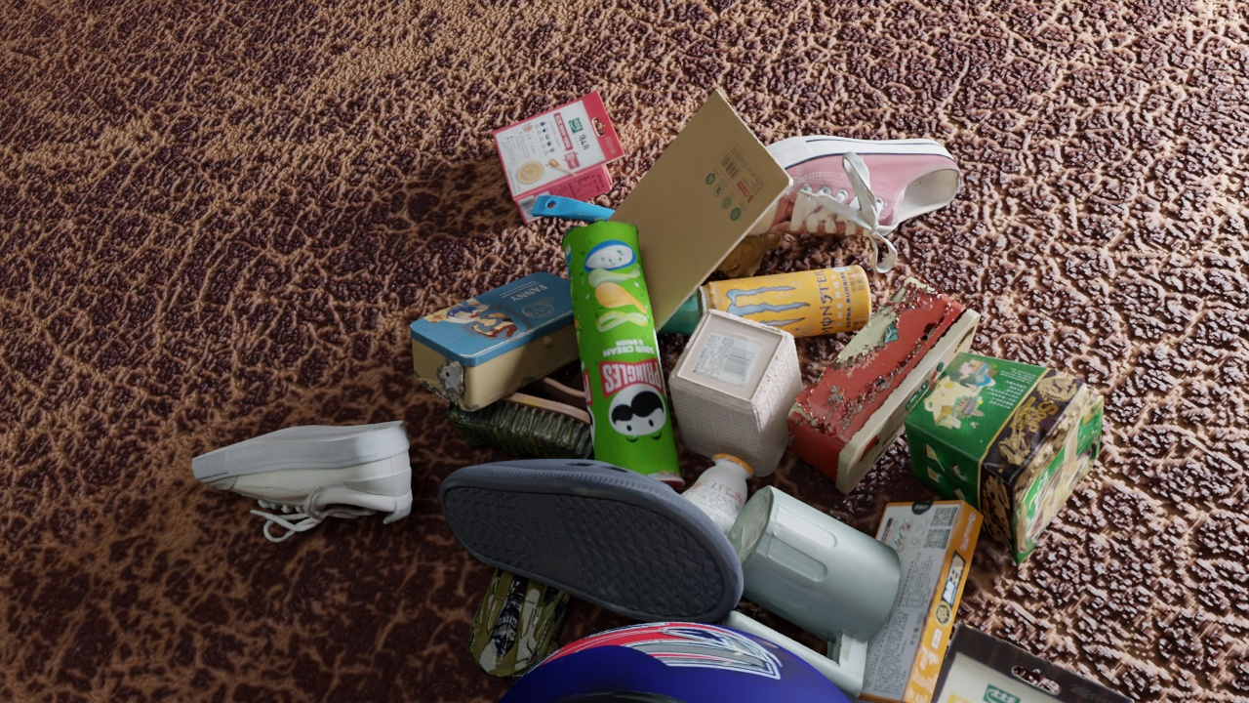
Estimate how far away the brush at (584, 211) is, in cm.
88.5
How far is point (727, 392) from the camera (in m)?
0.693
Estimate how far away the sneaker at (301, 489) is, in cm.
80.8
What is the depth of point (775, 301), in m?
0.761
